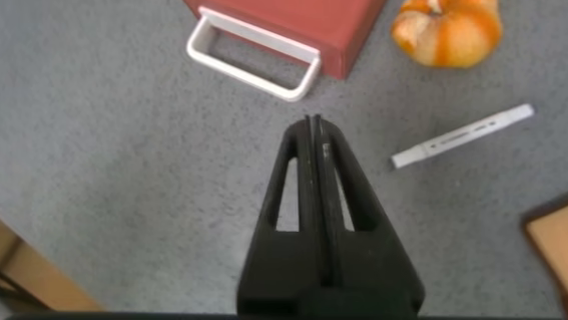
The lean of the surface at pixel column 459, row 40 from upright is 58 deg.
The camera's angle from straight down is 15 deg.
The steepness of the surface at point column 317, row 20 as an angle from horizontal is 4 deg.
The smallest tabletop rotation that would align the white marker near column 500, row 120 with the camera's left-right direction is 20 deg.
